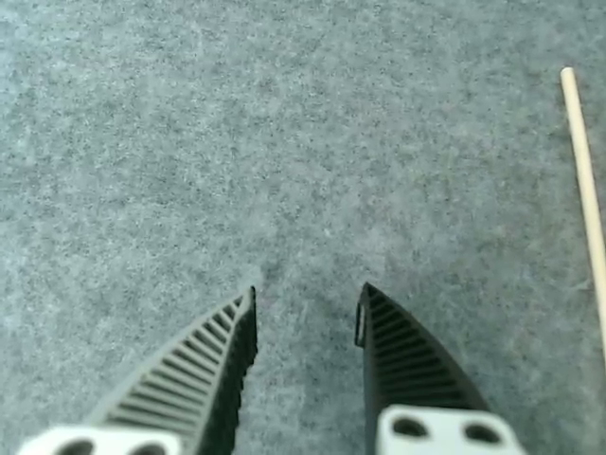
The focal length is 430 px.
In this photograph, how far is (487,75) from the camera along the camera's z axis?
0.699 ft

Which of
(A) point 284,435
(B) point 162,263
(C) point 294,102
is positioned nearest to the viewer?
(A) point 284,435

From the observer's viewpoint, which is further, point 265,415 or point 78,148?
point 78,148

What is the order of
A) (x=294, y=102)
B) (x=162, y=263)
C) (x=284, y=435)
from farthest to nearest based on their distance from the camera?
(x=294, y=102)
(x=162, y=263)
(x=284, y=435)

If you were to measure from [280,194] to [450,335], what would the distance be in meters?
0.093

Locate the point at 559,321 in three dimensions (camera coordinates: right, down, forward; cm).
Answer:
(10.5, 3.8, 17.6)

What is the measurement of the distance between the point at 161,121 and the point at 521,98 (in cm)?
17.5

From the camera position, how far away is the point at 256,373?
17.2 cm

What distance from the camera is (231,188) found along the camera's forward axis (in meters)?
0.195

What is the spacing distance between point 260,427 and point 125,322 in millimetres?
70

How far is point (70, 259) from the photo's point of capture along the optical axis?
18.6 cm

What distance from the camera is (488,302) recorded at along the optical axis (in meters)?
0.178

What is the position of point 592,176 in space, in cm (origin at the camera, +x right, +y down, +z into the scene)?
(13.1, -2.3, 19.3)

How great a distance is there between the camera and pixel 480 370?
17.1cm

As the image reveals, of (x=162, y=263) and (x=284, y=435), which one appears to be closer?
(x=284, y=435)

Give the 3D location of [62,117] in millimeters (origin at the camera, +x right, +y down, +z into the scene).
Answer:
(-116, -54, 207)

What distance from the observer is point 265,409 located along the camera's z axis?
0.167m

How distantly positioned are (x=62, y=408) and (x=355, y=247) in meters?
0.134

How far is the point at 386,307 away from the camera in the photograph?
122 mm

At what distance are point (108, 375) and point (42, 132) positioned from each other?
0.392ft

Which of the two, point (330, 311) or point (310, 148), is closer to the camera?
point (330, 311)

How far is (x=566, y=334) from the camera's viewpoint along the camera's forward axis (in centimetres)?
17.4

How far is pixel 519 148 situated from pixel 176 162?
0.160 metres
